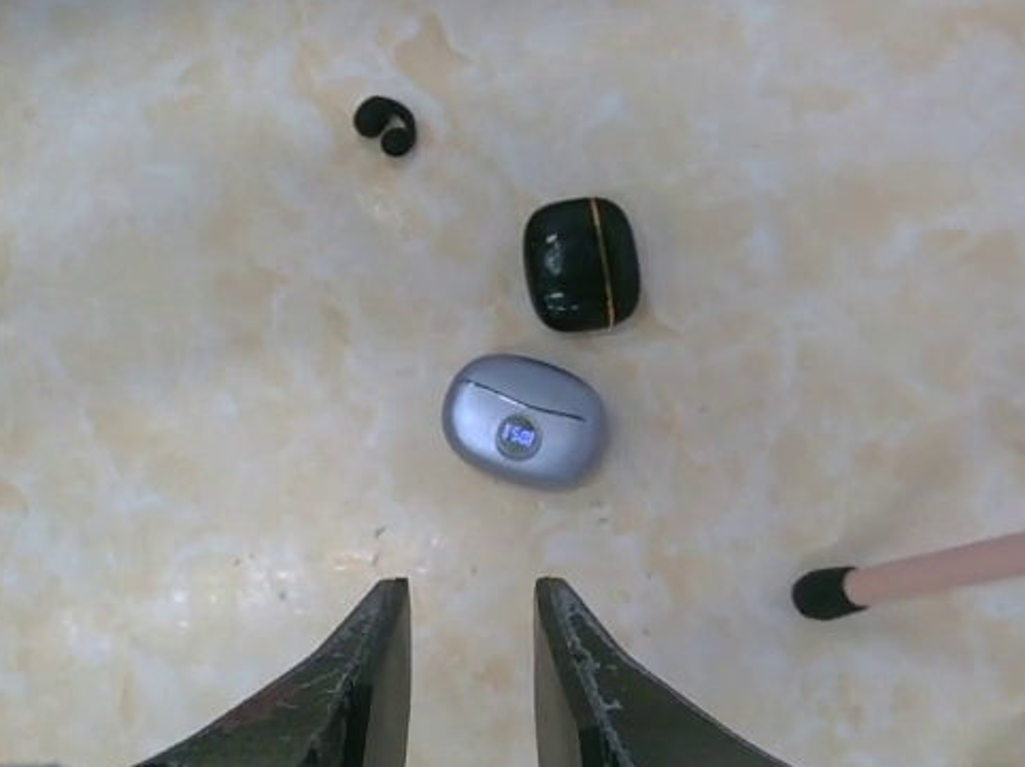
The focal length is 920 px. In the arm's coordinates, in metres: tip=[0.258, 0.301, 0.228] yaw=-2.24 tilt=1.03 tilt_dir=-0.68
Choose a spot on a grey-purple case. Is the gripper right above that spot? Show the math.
Grey-purple case: at (526, 419)
Where the gripper would land: (474, 614)
Offset right in the picture ≈ 0.019 m
Offset up in the picture ≈ 0.073 m
Picture right, in the arm's axes = (cos(yaw), sin(yaw)) = (cos(-2.24), sin(-2.24)) = (-0.620, -0.784)
Picture up, in the arm's axes = (-sin(yaw), cos(yaw)) = (0.784, -0.620)
Move = offset right × picture right + offset up × picture up = 0.019 × (-0.620, -0.784) + 0.073 × (0.784, -0.620) = (0.045, -0.060) m
Goal = tip + move = (0.258, 0.301) + (0.045, -0.060) = (0.303, 0.241) m
Length of the move = √(0.045² + (-0.060)²) = 0.075 m
Lined up (within 0.02 m)? 0.075 ≥ 0.02, so no
